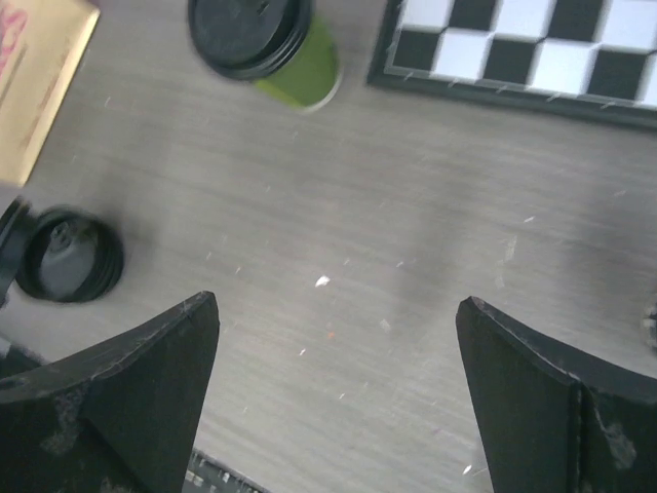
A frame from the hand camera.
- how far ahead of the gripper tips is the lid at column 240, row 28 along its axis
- 21.2 cm.
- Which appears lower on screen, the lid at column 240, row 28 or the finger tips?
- The finger tips.
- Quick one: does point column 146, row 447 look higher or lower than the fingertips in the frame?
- Lower.
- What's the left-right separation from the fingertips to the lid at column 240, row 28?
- Left 6.4 cm.
